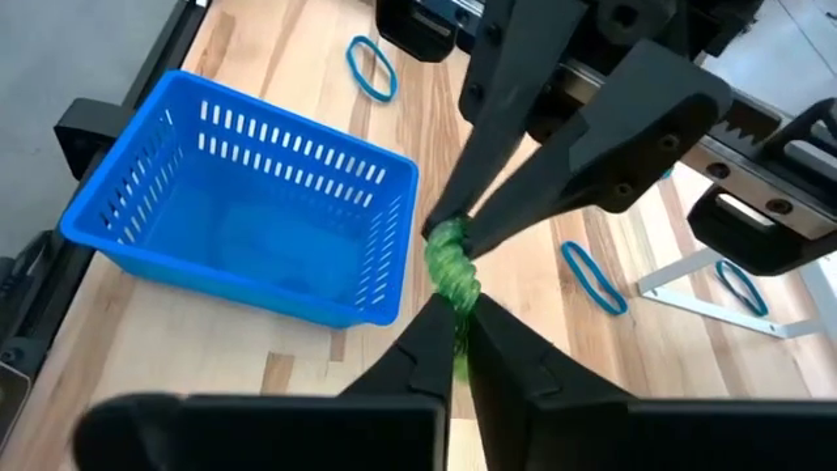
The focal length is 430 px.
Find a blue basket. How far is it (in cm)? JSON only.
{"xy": [242, 204], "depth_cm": 27.7}
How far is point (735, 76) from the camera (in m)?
3.325
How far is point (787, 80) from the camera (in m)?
3.749
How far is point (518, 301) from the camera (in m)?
0.332
